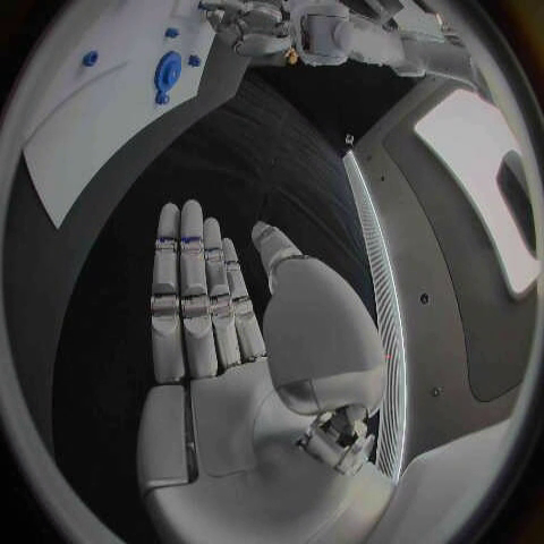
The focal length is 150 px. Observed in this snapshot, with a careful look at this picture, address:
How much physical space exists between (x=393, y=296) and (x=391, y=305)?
7.6cm

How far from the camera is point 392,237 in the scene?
51.09 inches

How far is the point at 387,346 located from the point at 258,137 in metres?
1.80

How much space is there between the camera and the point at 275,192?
956mm

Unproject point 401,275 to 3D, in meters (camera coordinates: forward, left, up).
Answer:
(1.126, -1.287, -0.030)

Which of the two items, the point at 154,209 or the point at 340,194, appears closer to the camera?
the point at 154,209

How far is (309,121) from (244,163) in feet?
6.82

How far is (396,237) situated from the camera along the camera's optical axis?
1.26 metres

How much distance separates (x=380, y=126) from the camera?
160.7 cm

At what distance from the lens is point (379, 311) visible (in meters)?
1.21

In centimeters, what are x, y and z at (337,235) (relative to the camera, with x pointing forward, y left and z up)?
(122.1, -60.3, 25.5)

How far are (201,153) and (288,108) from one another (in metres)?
1.89

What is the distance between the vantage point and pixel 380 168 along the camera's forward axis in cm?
158.1

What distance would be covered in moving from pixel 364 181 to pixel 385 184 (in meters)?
0.42

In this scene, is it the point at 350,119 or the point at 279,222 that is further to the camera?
the point at 350,119

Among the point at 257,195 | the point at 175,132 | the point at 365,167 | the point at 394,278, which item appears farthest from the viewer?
the point at 365,167

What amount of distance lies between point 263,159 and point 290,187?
263 millimetres

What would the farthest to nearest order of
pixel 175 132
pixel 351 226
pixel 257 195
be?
1. pixel 351 226
2. pixel 257 195
3. pixel 175 132

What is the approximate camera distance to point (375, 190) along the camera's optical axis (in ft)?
5.33

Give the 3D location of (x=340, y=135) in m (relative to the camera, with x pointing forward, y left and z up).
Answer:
(2.177, -1.339, 1.997)

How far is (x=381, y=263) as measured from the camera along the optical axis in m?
1.34

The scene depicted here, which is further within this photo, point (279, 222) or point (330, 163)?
point (330, 163)

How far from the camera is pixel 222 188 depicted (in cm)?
73.9
